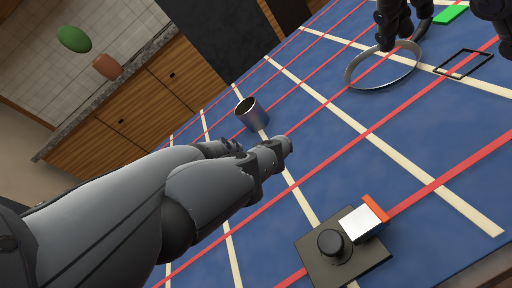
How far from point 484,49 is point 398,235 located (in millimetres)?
400

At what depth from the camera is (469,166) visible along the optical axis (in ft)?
1.139

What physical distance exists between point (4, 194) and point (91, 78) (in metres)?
1.519

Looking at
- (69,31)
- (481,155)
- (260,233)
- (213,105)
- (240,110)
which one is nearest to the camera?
(481,155)

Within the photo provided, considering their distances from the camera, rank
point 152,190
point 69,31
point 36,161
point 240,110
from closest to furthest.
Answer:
point 152,190 < point 240,110 < point 69,31 < point 36,161

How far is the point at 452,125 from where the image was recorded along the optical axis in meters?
0.400

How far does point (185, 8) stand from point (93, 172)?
2.596m

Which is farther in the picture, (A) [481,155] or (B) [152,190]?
(A) [481,155]

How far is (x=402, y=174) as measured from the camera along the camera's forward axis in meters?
0.399

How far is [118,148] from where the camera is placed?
284.6cm

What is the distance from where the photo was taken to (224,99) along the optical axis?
3.335ft

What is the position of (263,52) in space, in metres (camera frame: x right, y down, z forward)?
(0.048, -0.584, 1.488)

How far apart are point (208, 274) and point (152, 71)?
2.460m

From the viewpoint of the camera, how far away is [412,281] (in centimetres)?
31.0

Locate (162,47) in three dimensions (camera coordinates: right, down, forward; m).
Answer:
(-0.960, -0.991, 2.394)

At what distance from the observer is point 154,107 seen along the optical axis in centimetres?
270.0

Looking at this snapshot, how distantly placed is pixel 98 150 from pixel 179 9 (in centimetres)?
228.2

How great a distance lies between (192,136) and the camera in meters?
0.978

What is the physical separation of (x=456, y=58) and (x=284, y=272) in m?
0.541

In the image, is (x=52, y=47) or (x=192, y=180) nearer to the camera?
(x=192, y=180)

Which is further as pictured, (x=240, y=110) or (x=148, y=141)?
(x=148, y=141)

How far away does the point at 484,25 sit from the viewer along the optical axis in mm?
483

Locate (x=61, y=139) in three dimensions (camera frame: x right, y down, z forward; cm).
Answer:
(-213.2, -4.9, 255.6)
